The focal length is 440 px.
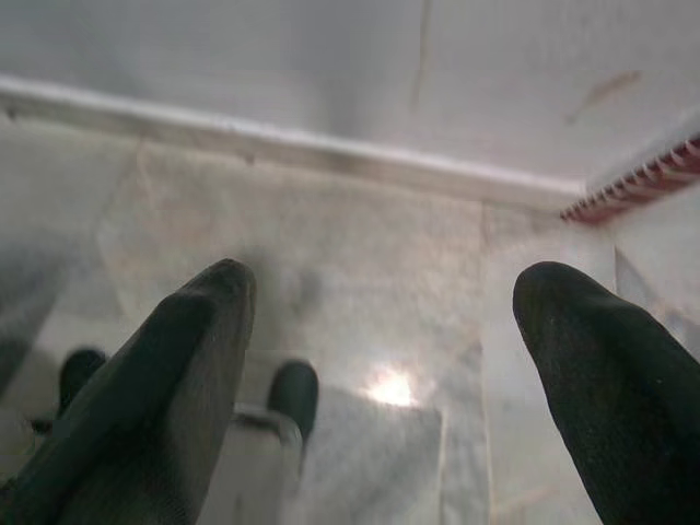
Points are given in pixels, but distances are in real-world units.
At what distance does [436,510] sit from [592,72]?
0.57m

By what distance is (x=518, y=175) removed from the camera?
0.63 meters

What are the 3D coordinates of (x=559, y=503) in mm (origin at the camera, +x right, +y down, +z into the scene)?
(292, 343, 620)

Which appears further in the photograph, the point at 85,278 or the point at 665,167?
the point at 85,278

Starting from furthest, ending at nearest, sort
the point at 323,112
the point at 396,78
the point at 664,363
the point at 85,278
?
the point at 85,278, the point at 323,112, the point at 396,78, the point at 664,363

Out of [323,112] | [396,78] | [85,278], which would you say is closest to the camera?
[396,78]

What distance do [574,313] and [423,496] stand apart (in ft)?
2.06

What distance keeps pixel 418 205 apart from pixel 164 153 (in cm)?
41.6

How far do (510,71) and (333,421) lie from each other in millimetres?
496

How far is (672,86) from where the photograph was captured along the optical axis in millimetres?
406

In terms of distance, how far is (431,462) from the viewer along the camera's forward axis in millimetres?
627

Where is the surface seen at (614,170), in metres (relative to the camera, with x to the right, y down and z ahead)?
(0.336, -0.111, 0.566)

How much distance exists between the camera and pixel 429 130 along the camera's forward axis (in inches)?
21.86

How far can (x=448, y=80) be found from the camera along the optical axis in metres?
0.45

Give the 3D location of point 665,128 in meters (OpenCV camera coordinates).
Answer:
(0.329, -0.134, 0.464)

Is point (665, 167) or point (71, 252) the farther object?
point (71, 252)

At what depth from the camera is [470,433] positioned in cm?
63.7

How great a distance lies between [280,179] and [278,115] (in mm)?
143

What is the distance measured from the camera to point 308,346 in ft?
2.17

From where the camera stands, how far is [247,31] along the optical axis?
0.43 meters

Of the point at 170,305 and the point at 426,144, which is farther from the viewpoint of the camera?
the point at 426,144

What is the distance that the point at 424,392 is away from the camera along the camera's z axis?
648 millimetres

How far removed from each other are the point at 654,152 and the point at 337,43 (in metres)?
0.37
